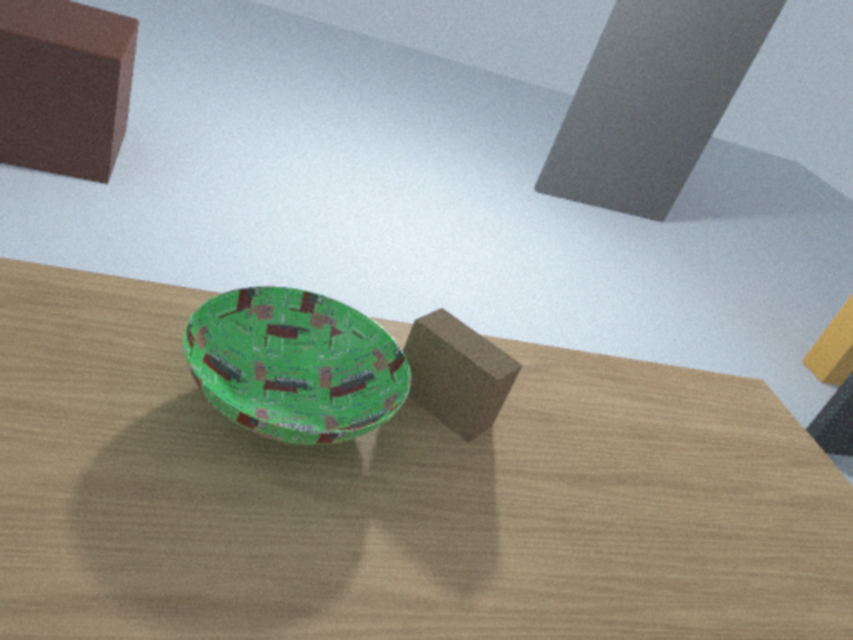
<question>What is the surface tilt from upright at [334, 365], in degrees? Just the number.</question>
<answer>55</answer>
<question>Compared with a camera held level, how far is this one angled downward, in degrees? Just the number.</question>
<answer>31</answer>
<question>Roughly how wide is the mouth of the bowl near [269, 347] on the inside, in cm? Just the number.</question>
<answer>23</answer>
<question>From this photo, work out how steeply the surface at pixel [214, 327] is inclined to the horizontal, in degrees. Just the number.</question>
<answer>51</answer>
